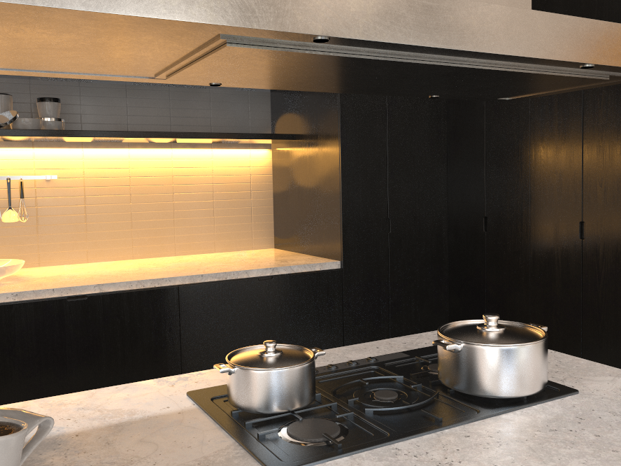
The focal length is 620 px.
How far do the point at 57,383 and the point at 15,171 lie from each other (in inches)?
59.6

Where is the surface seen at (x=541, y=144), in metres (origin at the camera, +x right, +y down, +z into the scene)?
(1.37, -0.52, 3.68)

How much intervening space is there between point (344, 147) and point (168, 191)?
1.36 meters

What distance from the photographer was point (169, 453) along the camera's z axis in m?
1.21

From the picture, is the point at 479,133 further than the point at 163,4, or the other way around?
the point at 479,133

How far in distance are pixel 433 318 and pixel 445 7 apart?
3.54 meters

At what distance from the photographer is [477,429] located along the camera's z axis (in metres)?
1.30

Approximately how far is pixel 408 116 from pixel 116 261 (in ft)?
7.35

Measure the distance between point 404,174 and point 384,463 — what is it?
3.21 metres

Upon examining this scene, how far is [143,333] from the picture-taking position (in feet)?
11.2

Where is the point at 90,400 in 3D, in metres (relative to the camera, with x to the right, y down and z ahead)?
(-0.54, 0.41, 1.52)

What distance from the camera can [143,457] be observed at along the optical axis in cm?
120

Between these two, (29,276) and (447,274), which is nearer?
(29,276)

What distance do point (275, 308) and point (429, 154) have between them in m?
1.54

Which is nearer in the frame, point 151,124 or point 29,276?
point 29,276

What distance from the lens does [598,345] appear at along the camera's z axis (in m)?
3.43

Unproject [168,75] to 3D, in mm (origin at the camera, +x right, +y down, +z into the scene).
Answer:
(-294, -327, 1274)

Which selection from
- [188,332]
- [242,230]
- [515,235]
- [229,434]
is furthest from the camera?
[242,230]

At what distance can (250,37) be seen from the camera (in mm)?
980

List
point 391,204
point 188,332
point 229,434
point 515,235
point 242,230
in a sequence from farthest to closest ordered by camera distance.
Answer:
point 242,230
point 391,204
point 515,235
point 188,332
point 229,434

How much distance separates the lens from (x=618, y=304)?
3.31 meters

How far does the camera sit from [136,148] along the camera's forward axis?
4326 millimetres

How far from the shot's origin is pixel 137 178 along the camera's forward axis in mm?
4346
